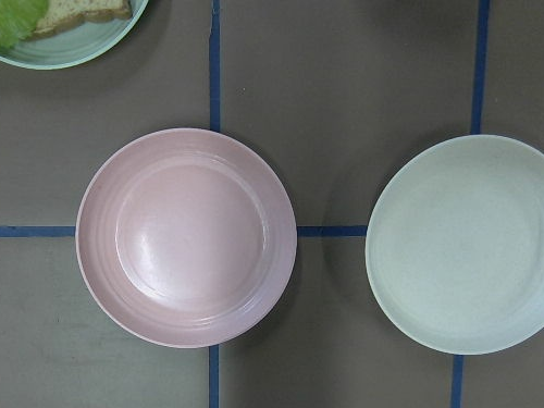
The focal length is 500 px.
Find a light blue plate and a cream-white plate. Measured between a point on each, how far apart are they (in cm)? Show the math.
Light blue plate: pixel (85, 42), depth: about 45.2 cm
Cream-white plate: pixel (462, 239), depth: about 47.8 cm
Offset in the image plane: about 39.2 cm
Depth offset = 47.8 - 45.2 = 2.6 cm
Distance = sqrt(offset in the image plane^2 + depth offset^2) = sqrt(39.2^2 + 2.6^2) = 39.3 cm
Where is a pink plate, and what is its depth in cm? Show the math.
Pixel: (186, 233)
Edge pixels: (108, 160), (263, 315)
Apparent size = sqrt((263 - 108)^2 + (315 - 160)^2) = 219 px
Real size: about 20.2 cm
Distance = focal length * real size / apparent size = 500 * 20.2 / 219 = 46.1 cm
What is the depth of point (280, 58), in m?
0.463
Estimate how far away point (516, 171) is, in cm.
46.0
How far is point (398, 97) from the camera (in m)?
0.467
